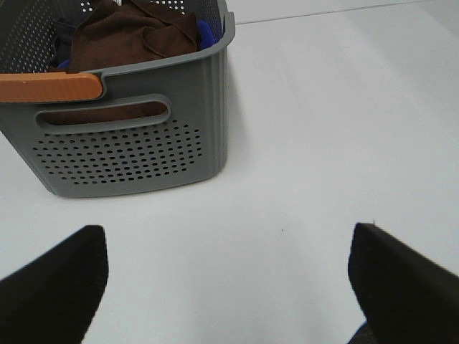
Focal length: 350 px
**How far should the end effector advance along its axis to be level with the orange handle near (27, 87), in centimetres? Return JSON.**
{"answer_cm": 18.5}

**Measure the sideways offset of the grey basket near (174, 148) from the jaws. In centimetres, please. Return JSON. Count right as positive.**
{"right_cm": -5.4}

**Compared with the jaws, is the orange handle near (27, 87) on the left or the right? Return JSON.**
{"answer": "left"}

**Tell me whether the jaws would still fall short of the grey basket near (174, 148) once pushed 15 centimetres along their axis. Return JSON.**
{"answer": true}

